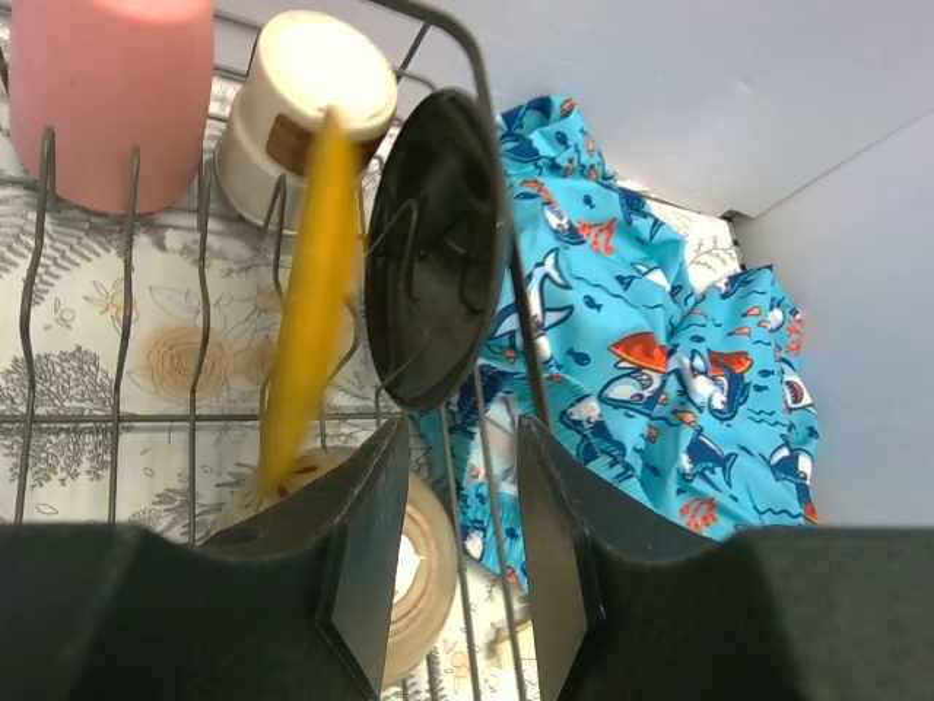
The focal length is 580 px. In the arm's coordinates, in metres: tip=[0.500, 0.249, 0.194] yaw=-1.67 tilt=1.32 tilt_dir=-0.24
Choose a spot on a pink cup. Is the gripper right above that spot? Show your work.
Pink cup: pixel (111, 72)
Going straight down, the gripper lands at: (302, 516)
Error right in the image ≈ -0.112 m
Error up in the image ≈ 0.132 m
Image right, in the arm's axes = (cos(yaw), sin(yaw)) = (cos(-1.67), sin(-1.67)) = (-0.099, -0.995)
Image up, in the arm's axes = (-sin(yaw), cos(yaw)) = (0.995, -0.099)
Move = error right × image right + error up × image up = -0.112 × (-0.099, -0.995) + 0.132 × (0.995, -0.099) = (0.142, 0.098) m
New position = tip + move = (0.500, 0.249) + (0.142, 0.098) = (0.642, 0.347) m
Length of the move = √(0.142² + 0.098²) = 0.173 m
Lined up (within 0.02 m)? 0.173 ≥ 0.02, so no
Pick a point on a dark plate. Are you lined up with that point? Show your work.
Dark plate: pixel (435, 259)
Going straight down, the gripper lands at: (302, 516)
Error right in the image ≈ 0.024 m
Error up in the image ≈ 0.102 m
Image right, in the arm's axes = (cos(yaw), sin(yaw)) = (cos(-1.67), sin(-1.67)) = (-0.099, -0.995)
Image up, in the arm's axes = (-sin(yaw), cos(yaw)) = (0.995, -0.099)
Move = error right × image right + error up × image up = 0.024 × (-0.099, -0.995) + 0.102 × (0.995, -0.099) = (0.099, -0.034) m
New position = tip + move = (0.500, 0.249) + (0.099, -0.034) = (0.599, 0.215) m
Length of the move = √(0.099² + (-0.034)²) = 0.105 m
Lined up (within 0.02 m)? 0.105 ≥ 0.02, so no
